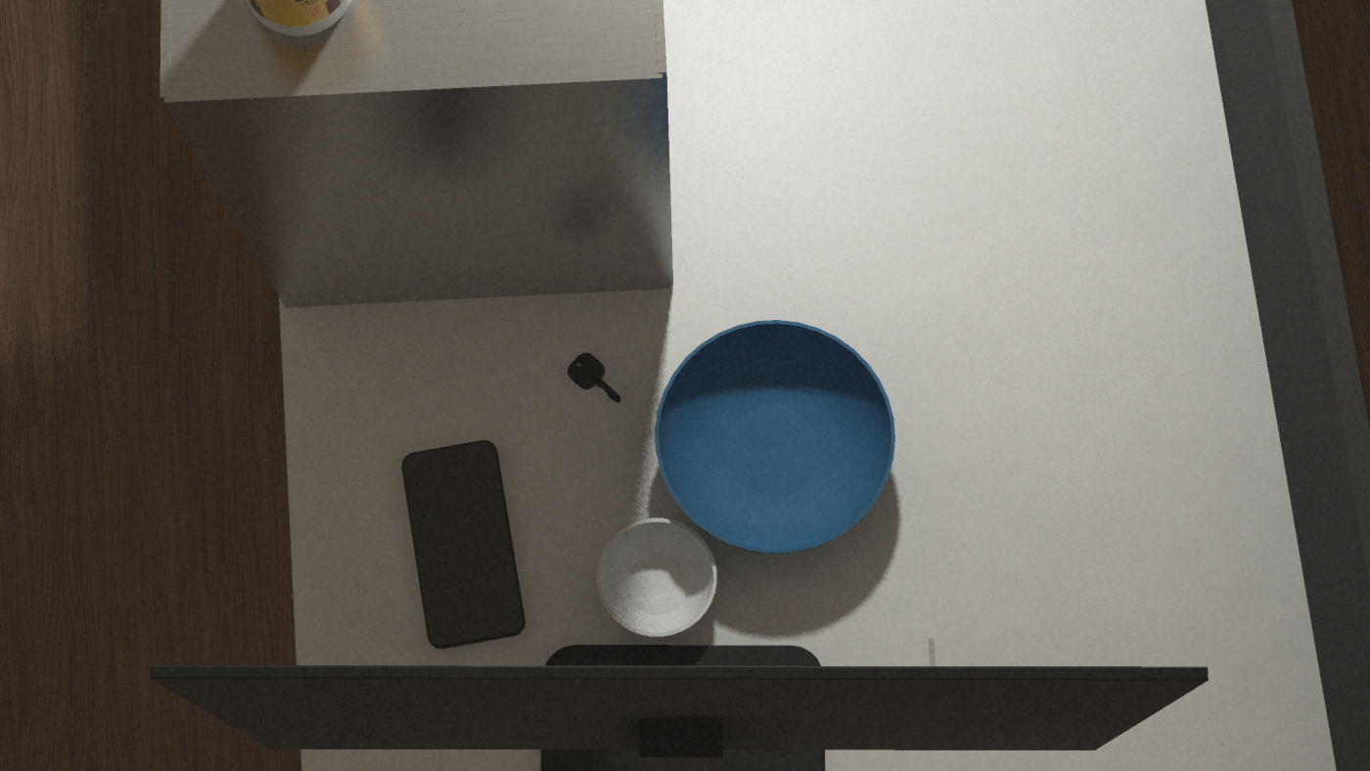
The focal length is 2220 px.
what is distance of the bowl at column 657, row 577 to the camera
Answer in a sentence. The z-distance from the camera to the bowl at column 657, row 577 is 5.8 ft.
what is distance of the spot at column 519, row 349 to the camera
Answer in a sentence. The z-distance from the camera to the spot at column 519, row 349 is 6.0 ft.
what is distance of the phone at column 463, row 544 to the camera
Answer in a sentence. The z-distance from the camera to the phone at column 463, row 544 is 5.8 ft.
